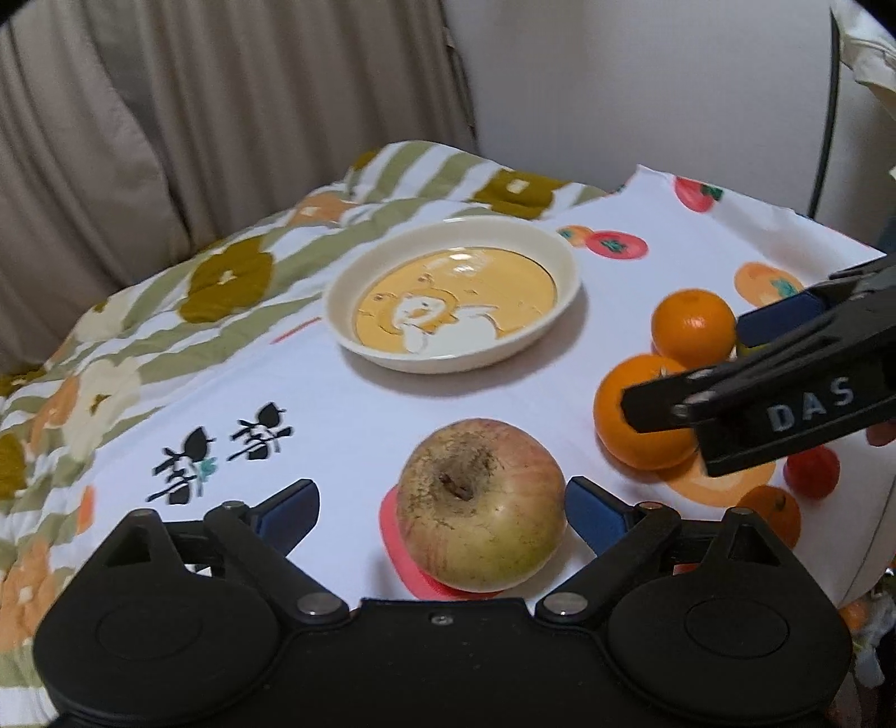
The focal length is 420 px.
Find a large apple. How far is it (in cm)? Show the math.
Pixel: (480, 489)
Opposite edges: (396, 505), (563, 505)
Apparent size = 563 − 396 = 167 px
True size ≈ 6.5 cm
Distance = focal length × true size ÷ apparent size = 420 × 6.5 ÷ 167 = 16.3 cm
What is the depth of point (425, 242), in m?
0.378
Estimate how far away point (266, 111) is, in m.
0.982
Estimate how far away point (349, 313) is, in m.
0.329
